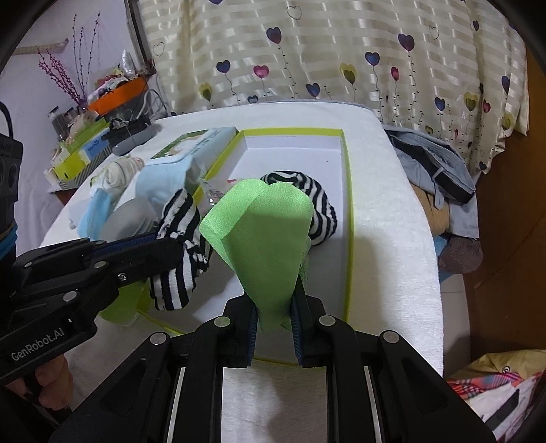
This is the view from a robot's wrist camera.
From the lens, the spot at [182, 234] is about 114 mm away.
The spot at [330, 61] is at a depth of 474 mm.
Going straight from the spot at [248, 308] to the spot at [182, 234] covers 59 mm.
